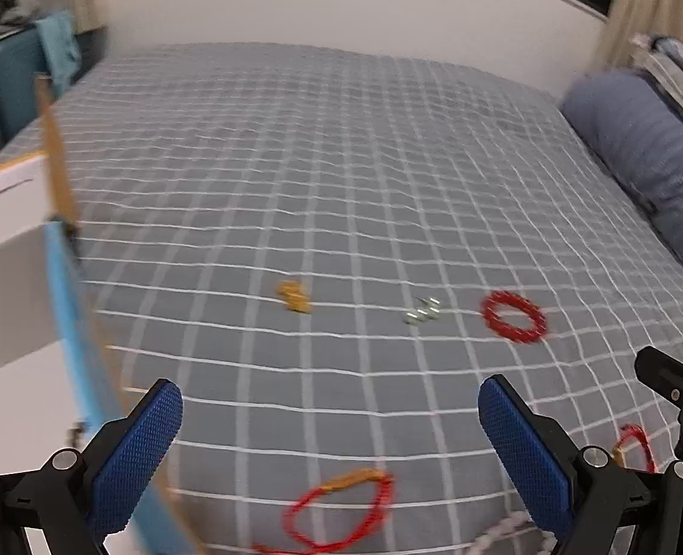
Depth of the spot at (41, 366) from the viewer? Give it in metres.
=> 0.237 m
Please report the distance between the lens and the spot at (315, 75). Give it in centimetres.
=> 83.3 cm
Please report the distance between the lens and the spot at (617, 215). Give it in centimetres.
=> 62.8 cm
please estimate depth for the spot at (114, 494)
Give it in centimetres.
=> 6.1 cm
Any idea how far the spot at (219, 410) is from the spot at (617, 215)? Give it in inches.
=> 32.3 in
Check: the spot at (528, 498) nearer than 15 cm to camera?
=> yes
